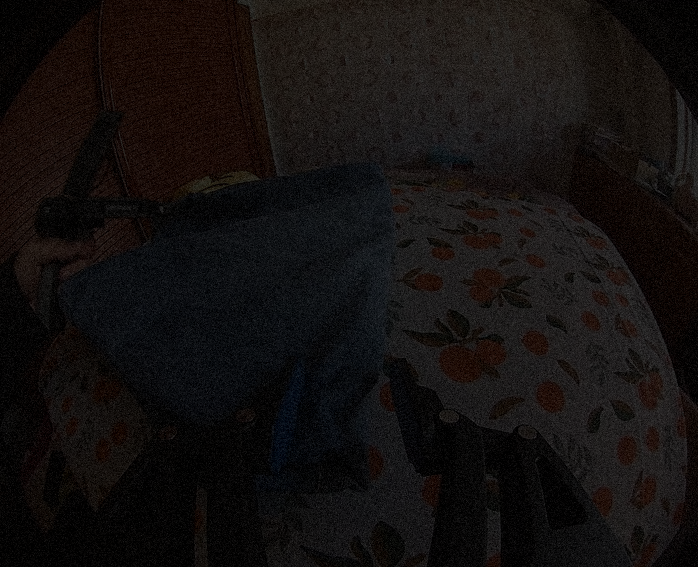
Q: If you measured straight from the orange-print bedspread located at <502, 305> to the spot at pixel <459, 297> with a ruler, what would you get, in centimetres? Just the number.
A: 3.5
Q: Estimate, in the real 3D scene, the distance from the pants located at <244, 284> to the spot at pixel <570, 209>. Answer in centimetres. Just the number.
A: 136.7
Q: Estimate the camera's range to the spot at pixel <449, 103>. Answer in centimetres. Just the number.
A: 137.3
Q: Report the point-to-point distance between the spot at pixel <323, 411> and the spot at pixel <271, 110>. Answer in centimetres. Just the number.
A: 229.2
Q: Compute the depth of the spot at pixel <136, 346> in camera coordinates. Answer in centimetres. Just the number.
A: 13.7
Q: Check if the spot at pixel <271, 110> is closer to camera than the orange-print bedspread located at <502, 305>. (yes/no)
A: No
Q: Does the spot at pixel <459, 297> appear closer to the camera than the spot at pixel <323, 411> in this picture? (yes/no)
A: No
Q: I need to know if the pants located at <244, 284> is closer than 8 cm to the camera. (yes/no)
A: No
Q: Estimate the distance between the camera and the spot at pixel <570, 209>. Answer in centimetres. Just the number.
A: 88.3
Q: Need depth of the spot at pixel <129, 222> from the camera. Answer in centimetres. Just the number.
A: 61.2
